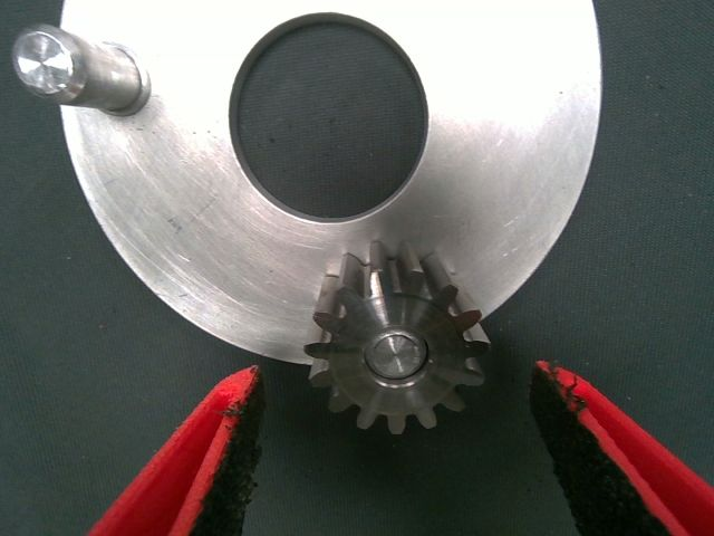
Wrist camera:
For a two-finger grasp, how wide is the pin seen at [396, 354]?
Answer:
Probably around 14 millimeters.
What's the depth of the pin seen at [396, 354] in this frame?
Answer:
Approximately 98 millimeters.
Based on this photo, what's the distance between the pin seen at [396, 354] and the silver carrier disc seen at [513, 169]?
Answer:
They're about 57 millimeters apart.
